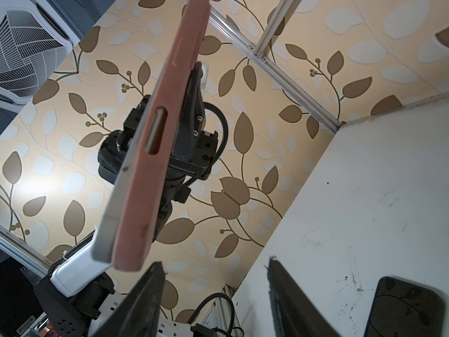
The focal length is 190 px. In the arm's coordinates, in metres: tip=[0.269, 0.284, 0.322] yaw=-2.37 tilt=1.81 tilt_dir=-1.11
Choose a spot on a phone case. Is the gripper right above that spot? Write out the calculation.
Phone case: pixel (149, 163)
Spot straight below the gripper: below the image
Gap right in the image ≈ 0.023 m
Gap up in the image ≈ -0.008 m (measured in the arm's xy plane; from this camera angle, the point appears above the landing spot)
Image right, in the arm's axes = (cos(yaw), sin(yaw)) = (cos(-2.37), sin(-2.37)) = (-0.717, -0.697)
Image up, in the arm's axes = (-sin(yaw), cos(yaw)) = (0.697, -0.717)
Move = gap right × image right + gap up × image up = 0.023 × (-0.717, -0.697) + (-0.008) × (0.697, -0.717) = (-0.022, -0.010) m
New position = tip + move = (0.269, 0.284) + (-0.022, -0.010) = (0.247, 0.274) m
Distance to move = √((-0.022)² + (-0.010)²) = 0.024 m
Lined up (within 0.02 m)? 0.024 ≥ 0.02, so no
